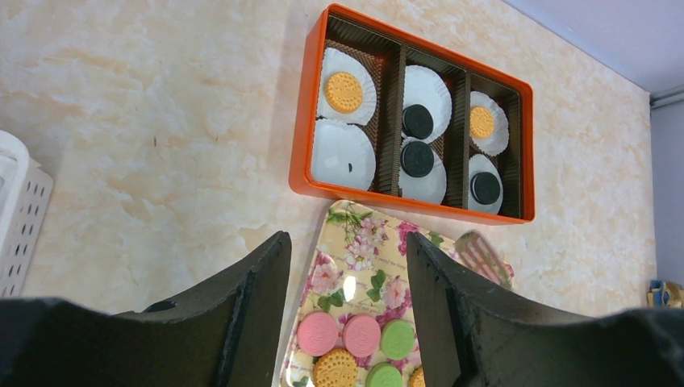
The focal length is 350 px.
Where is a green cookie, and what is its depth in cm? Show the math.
Pixel: (398, 332)
Edges: (394, 360), (400, 320)
Size in pixels = sqrt((400 - 394)^2 + (360 - 320)^2) = 40 px
Physical size: about 4.5 cm
Depth = focal length * physical size / size in pixels = 350 * 4.5 / 40 = 39.4 cm
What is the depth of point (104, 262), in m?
0.30
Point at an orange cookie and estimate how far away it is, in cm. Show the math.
Pixel: (343, 85)
Edges: (334, 73), (353, 111)
Size in pixels = sqrt((353 - 334)^2 + (111 - 73)^2) = 42 px
Physical size: about 4.9 cm
Depth = focal length * physical size / size in pixels = 350 * 4.9 / 42 = 40.8 cm
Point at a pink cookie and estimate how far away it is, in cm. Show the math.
Pixel: (362, 328)
Edges: (361, 315), (361, 356)
Size in pixels = 356 - 315 = 41 px
Physical size: about 4.4 cm
Depth = focal length * physical size / size in pixels = 350 * 4.4 / 41 = 37.6 cm
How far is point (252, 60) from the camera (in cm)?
38.0
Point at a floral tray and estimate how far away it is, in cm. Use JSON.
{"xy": [357, 280], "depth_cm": 39.6}
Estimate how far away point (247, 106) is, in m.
0.37
